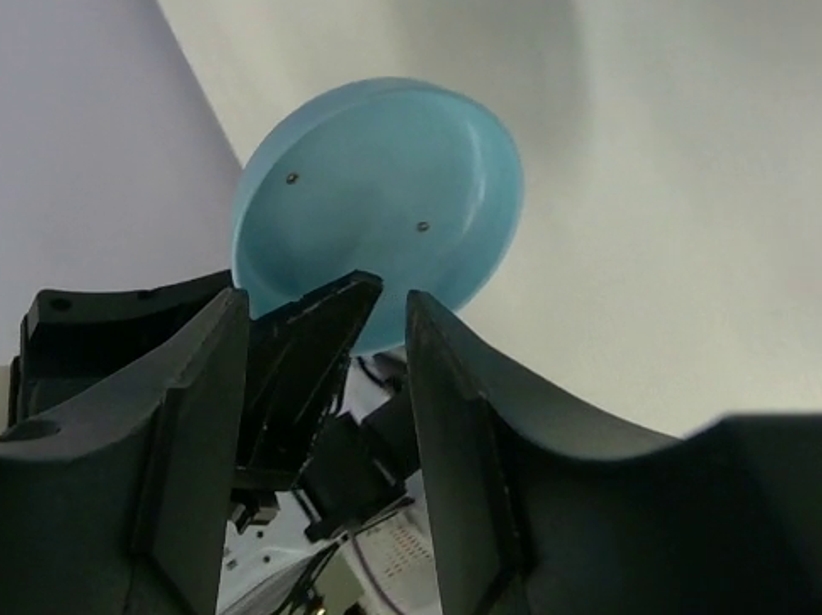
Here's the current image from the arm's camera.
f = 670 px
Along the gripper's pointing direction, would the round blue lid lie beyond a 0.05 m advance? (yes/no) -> Yes.
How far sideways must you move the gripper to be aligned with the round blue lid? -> Right by 0.022 m.
